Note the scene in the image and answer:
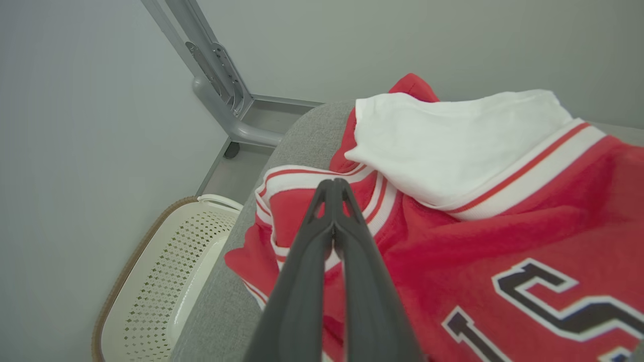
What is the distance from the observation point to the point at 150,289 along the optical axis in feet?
1.510

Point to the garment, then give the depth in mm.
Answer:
[453, 236], 121 mm

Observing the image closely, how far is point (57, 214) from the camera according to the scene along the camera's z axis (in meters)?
0.327

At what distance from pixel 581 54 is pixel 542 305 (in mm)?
484

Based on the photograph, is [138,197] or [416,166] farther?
[138,197]

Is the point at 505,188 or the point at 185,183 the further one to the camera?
the point at 185,183

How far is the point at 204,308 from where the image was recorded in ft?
0.598

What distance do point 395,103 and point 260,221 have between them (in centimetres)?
13.8

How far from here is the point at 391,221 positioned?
0.154m

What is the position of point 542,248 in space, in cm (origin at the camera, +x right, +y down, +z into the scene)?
(9.8, 3.3, 10.5)

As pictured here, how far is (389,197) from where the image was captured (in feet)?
0.525

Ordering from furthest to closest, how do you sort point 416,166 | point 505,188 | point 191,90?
point 191,90 > point 416,166 > point 505,188

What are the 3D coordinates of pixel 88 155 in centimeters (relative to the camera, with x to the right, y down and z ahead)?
(-34.4, -2.7, 35.2)

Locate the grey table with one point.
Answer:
(297, 136)

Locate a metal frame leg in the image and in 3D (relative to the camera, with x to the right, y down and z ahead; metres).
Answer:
(217, 85), at (-0.247, -0.210, 0.581)

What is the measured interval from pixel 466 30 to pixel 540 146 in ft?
1.189

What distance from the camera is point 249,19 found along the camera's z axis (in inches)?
20.26

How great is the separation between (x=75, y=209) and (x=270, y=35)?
0.473 meters

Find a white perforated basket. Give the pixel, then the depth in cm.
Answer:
[165, 281], 48.4 cm

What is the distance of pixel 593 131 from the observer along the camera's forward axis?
12.6 cm

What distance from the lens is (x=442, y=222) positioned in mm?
136
